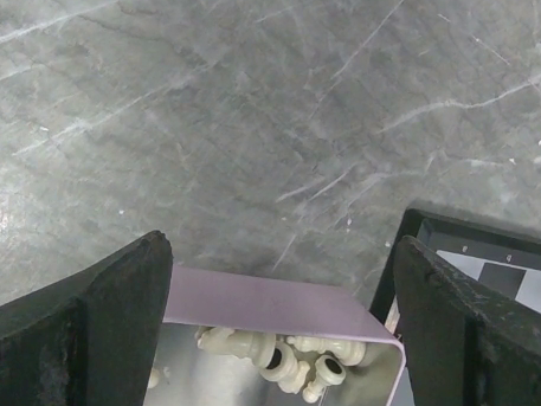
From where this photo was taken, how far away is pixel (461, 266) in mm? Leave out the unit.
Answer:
255
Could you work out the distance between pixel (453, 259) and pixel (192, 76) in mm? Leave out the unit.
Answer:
154
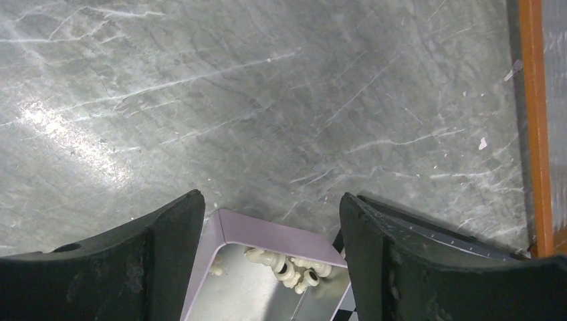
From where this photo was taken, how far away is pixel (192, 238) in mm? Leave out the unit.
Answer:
131
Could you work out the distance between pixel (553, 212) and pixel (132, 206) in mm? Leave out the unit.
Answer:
482
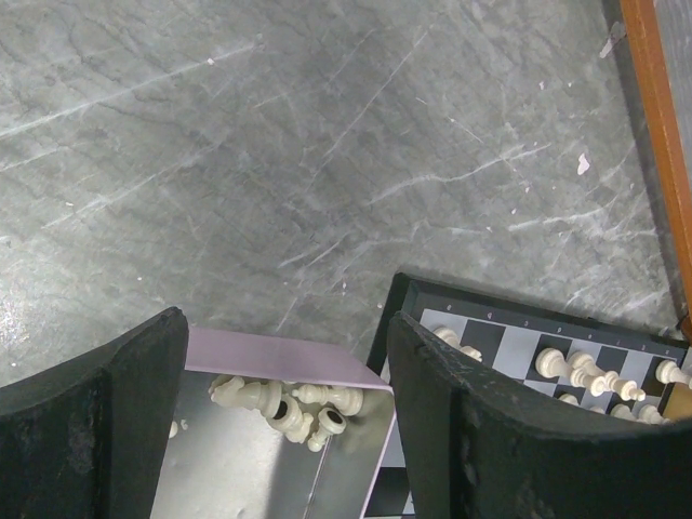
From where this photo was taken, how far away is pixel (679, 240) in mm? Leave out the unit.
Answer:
342
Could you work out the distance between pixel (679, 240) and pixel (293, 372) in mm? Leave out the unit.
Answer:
299
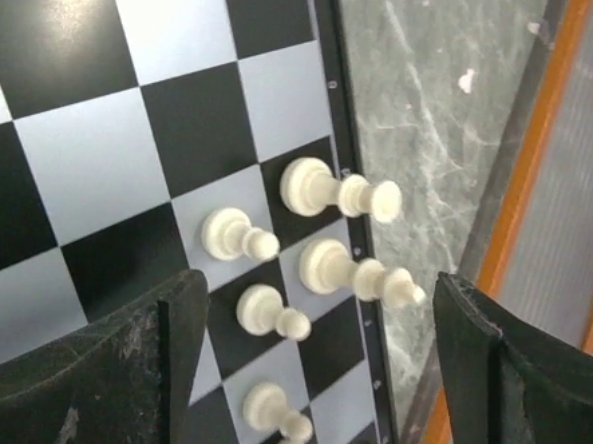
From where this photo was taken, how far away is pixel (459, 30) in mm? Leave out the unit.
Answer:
265
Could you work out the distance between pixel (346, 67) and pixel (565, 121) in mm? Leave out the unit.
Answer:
215
